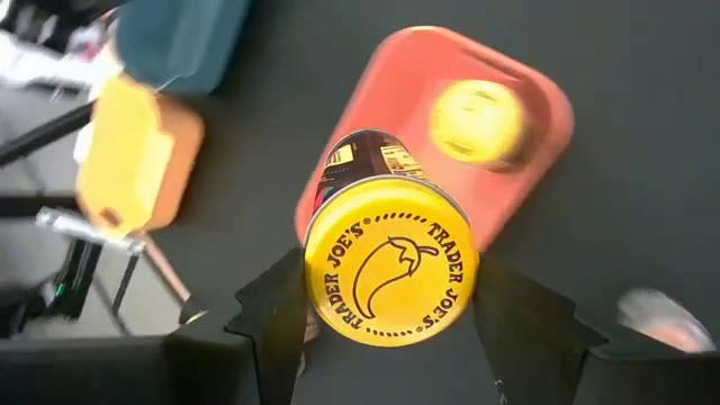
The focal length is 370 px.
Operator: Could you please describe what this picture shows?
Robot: A gripper holds a yellow-lidded Trader Joe's container above a dark surface, with a red tray holding another yellow-topped item and other colored containers nearby.
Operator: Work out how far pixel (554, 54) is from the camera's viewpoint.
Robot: 28.9 cm.
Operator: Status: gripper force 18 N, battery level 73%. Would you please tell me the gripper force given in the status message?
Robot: The gripper force is 18 N.
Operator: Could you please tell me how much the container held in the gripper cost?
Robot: I can't tell its price from the photo.
